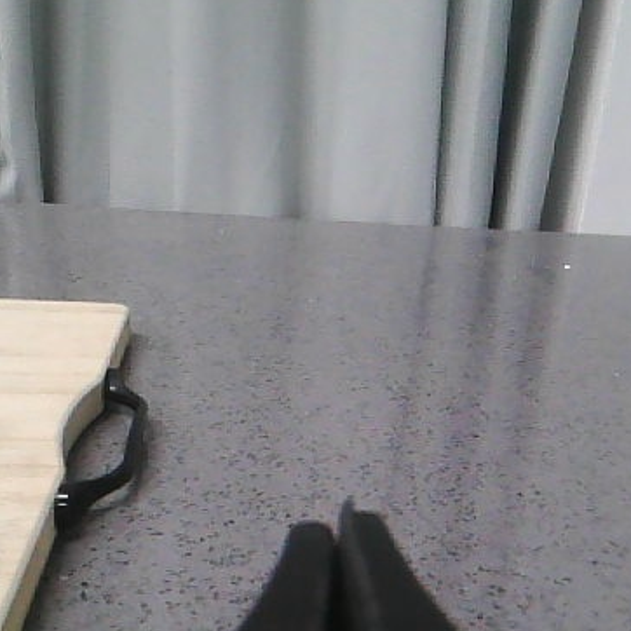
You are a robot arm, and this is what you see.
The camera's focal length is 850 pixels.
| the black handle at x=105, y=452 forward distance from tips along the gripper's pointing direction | 213 millimeters |
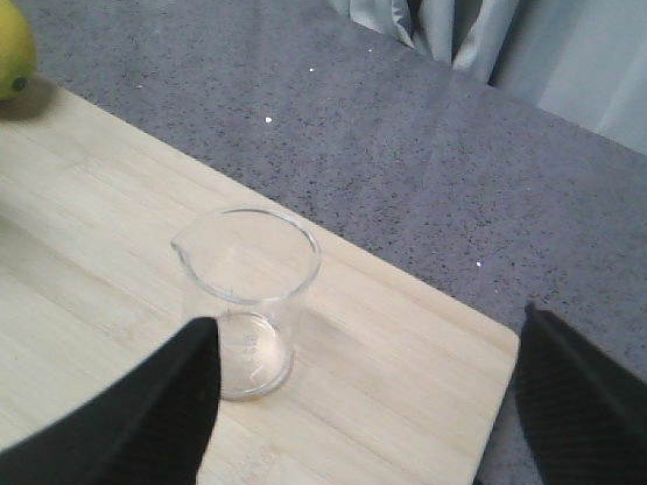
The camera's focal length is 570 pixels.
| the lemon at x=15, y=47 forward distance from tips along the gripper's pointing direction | 224 millimeters |
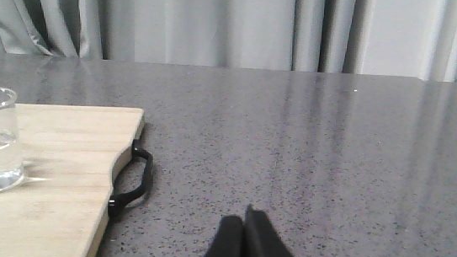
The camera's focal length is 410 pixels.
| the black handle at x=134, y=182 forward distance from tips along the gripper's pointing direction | 209 millimeters |
